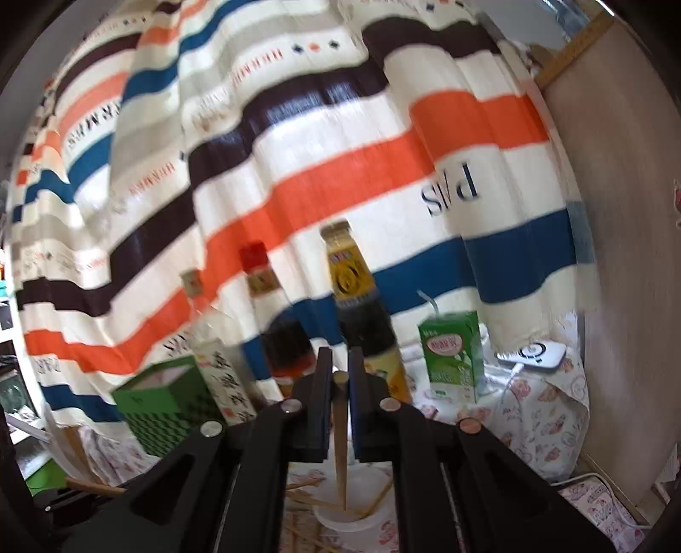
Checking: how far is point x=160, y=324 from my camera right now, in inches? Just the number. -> 14.5
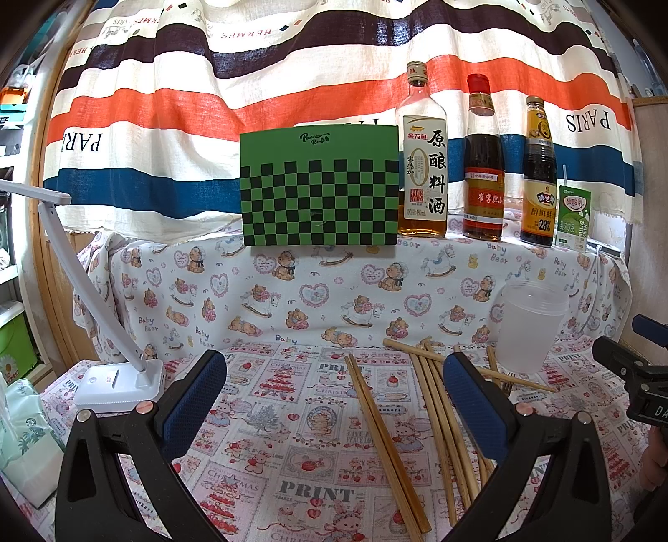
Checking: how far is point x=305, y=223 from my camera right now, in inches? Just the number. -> 10.6
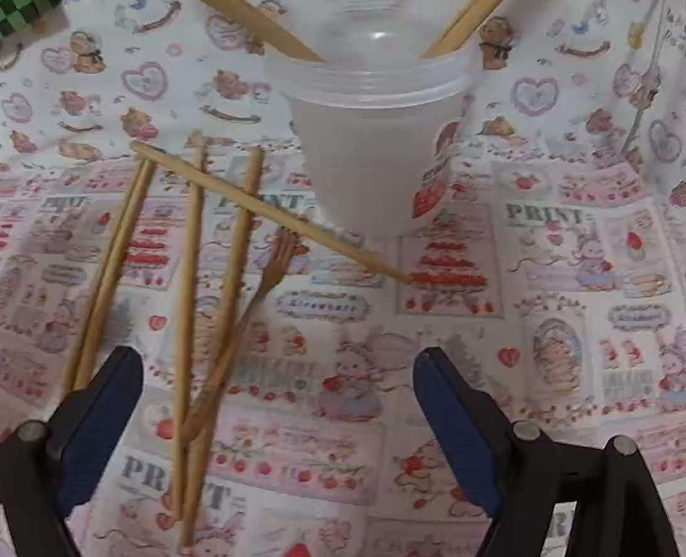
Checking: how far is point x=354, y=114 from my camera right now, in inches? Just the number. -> 5.2
